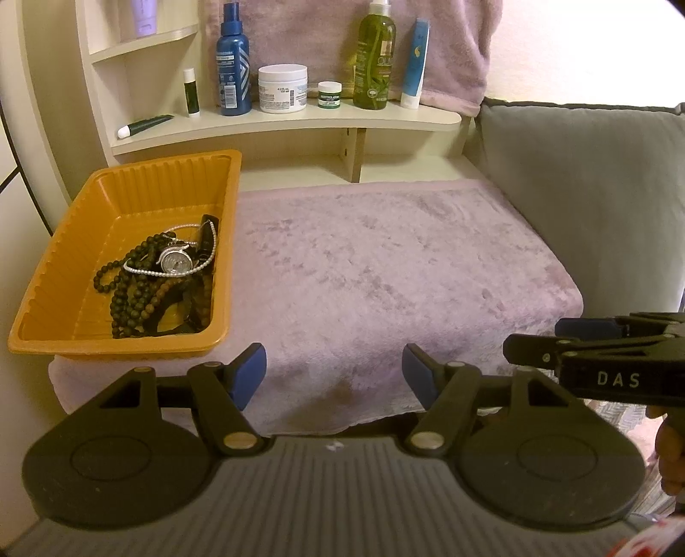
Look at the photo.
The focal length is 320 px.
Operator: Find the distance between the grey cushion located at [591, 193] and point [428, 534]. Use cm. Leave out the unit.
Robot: 43.9
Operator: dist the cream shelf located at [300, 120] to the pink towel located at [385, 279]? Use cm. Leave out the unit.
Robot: 21.8
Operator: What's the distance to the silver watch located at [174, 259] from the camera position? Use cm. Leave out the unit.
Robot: 26.1
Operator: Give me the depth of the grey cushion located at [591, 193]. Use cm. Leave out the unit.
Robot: 31.3
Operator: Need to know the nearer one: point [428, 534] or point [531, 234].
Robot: point [428, 534]
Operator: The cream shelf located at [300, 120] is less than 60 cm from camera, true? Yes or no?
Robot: Yes
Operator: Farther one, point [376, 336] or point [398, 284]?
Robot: point [398, 284]
